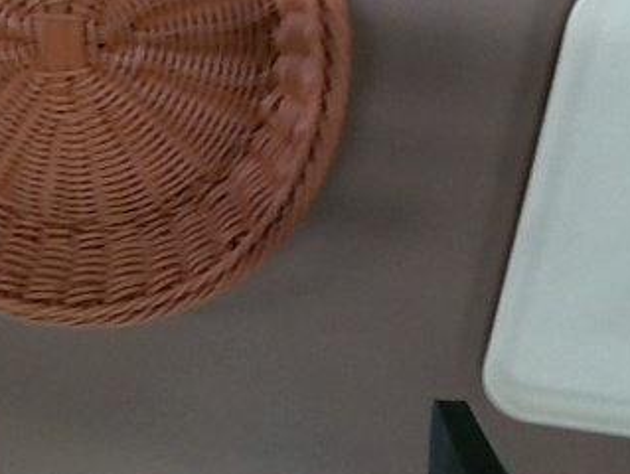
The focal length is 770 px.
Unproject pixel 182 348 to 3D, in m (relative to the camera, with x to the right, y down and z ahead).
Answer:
(-0.083, 0.069, 0.480)

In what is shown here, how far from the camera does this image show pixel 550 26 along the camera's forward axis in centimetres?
38.3

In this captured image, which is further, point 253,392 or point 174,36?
point 253,392

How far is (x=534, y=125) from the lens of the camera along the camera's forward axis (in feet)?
1.332

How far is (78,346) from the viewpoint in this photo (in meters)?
0.485

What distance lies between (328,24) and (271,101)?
68 mm

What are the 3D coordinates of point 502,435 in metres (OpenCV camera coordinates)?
(0.115, 0.121, 0.492)

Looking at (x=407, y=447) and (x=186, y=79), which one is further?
(x=407, y=447)

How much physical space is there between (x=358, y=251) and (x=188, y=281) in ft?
0.336

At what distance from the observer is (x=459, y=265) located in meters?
0.443

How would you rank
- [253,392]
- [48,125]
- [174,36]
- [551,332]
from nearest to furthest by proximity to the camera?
[174,36], [48,125], [551,332], [253,392]

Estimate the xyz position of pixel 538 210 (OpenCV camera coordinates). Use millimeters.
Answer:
(120, -15, 423)

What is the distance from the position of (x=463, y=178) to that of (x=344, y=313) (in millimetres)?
107

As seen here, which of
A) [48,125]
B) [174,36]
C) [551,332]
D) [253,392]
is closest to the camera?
[174,36]

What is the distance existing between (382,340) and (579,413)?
0.408 ft

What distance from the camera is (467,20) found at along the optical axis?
0.384 metres

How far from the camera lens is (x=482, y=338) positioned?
46.3 cm

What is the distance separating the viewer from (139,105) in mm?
399

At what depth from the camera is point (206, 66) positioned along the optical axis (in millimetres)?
386

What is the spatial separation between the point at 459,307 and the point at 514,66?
14.3 centimetres

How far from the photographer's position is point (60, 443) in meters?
0.520

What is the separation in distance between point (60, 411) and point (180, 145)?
216 mm

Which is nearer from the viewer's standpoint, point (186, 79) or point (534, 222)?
point (186, 79)
